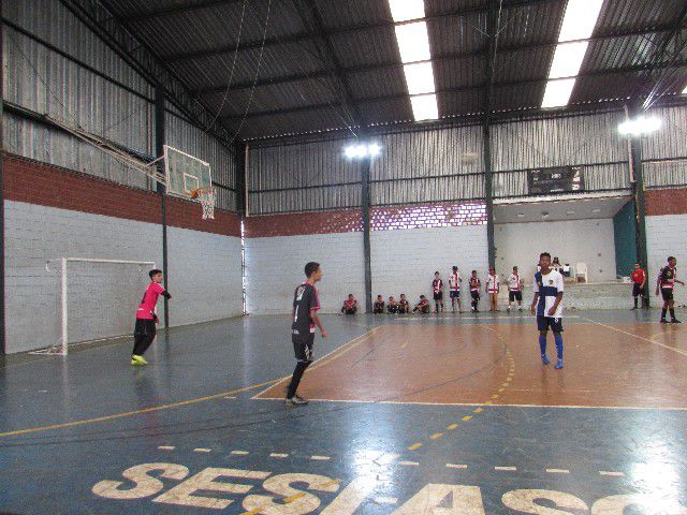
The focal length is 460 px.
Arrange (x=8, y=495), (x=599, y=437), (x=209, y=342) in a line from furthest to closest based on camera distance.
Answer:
(x=209, y=342) > (x=599, y=437) > (x=8, y=495)

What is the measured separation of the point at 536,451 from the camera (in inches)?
172

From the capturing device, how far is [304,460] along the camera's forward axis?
429cm

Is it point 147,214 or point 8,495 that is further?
point 147,214

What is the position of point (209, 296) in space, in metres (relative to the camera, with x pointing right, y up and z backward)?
(-6.34, -1.86, -21.59)

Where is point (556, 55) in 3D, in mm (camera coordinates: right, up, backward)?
(8663, 8226, -18516)

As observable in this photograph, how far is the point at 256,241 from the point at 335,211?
4724mm

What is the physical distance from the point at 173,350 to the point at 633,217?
69.9ft

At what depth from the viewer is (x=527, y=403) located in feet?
19.9

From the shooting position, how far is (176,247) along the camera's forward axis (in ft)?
63.9

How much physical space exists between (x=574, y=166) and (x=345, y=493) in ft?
74.7

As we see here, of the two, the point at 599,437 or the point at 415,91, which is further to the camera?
the point at 415,91

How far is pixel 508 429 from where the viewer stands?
504 centimetres

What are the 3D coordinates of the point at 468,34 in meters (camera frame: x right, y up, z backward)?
(4.79, 8.53, -17.44)

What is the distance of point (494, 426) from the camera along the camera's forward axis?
16.9 ft

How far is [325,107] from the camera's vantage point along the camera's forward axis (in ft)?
72.4

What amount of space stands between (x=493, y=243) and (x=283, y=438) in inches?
774

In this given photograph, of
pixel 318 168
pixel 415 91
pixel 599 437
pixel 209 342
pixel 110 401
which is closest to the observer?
pixel 599 437

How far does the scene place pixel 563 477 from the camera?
12.4 feet

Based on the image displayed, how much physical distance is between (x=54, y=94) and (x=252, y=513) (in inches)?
606

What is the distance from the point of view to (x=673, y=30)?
682 inches

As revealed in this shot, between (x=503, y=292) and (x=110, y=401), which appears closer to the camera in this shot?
(x=110, y=401)

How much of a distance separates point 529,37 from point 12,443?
19687mm
